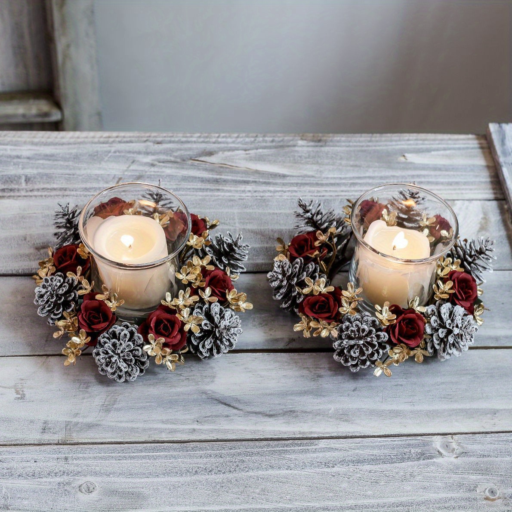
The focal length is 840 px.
Can the hand, opened 5 centimetres, get around the snow-tipped pinecone at (121, 353)? Answer yes or no. -> Yes.
how wide is the clear glass candle cup at (140, 240), more than 4 centimetres? Answer yes or no. -> Yes.
What's the actual width across the candle holder wreath at (384, 279)? -> 15.1 centimetres.
What distance separates the gold leaf sprig at (164, 353) from the camera? -> 57.7 centimetres.
